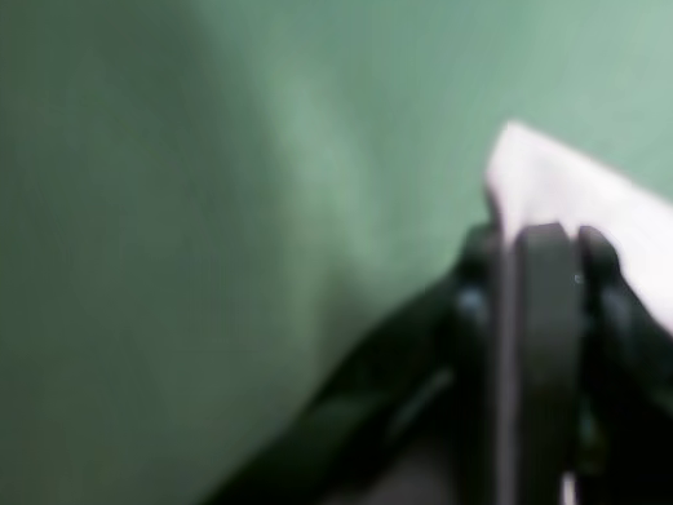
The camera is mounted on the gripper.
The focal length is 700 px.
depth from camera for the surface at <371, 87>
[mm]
187 mm
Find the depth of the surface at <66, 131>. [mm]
187 mm
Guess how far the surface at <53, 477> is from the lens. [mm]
166 mm
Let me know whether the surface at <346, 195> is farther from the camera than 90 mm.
yes
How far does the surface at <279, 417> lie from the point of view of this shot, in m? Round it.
0.17 m
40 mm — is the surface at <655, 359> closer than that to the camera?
no
